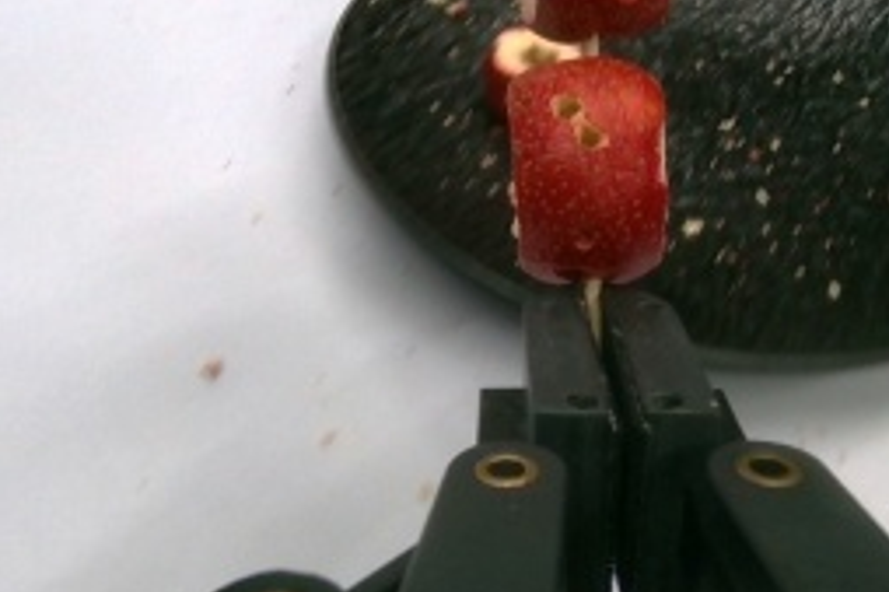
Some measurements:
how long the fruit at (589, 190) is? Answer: 2.4 cm
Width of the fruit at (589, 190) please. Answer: 1.7 cm
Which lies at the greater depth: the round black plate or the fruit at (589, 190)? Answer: The round black plate
